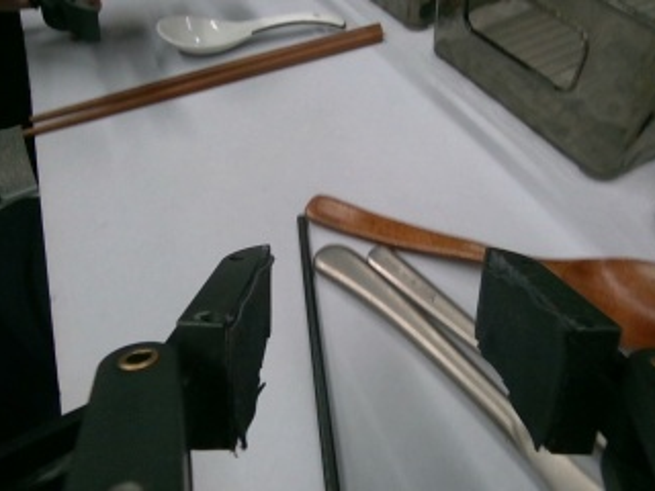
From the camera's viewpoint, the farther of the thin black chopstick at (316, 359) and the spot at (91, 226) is the spot at (91, 226).
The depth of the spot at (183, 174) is 0.25 m.
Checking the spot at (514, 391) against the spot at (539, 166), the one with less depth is the spot at (514, 391).
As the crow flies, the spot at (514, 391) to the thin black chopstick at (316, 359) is 0.10 m.
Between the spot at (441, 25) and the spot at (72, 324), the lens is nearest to the spot at (72, 324).
